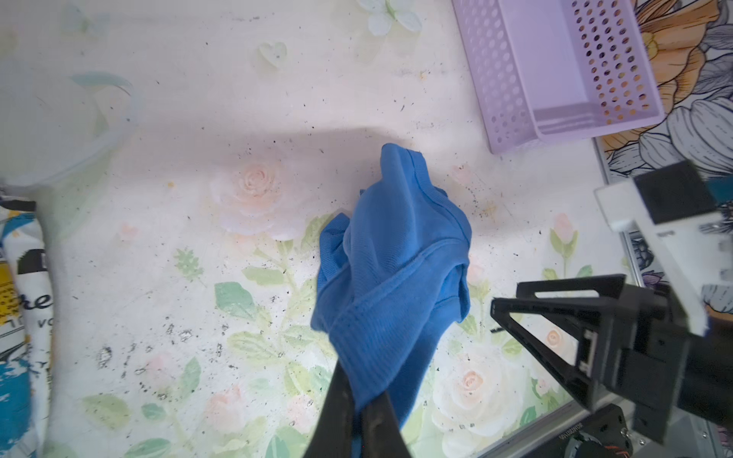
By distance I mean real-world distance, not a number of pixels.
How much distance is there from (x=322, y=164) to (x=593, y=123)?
1.611ft

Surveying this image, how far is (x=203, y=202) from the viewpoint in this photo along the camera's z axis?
0.287 meters

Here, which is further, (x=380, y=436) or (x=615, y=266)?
(x=615, y=266)

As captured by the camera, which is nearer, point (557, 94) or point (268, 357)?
point (268, 357)

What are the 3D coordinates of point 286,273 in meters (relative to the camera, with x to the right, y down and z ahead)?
(-0.082, 0.057, 0.300)

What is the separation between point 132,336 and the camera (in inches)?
10.09

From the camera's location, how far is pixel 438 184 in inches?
14.42

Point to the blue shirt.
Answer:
[388,257]

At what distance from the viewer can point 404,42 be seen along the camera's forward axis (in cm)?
38.1

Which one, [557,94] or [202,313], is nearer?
[202,313]

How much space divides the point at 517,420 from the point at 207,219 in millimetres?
468

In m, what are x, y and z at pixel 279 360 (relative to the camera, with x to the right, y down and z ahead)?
(-0.087, 0.146, 0.287)

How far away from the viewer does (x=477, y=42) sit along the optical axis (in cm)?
37.6

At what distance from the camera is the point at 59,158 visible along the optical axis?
0.259 metres

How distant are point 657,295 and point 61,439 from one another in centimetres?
49.4

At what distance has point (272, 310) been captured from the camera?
0.291 metres

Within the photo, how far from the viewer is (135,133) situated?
0.279 metres

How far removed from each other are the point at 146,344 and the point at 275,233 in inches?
6.30
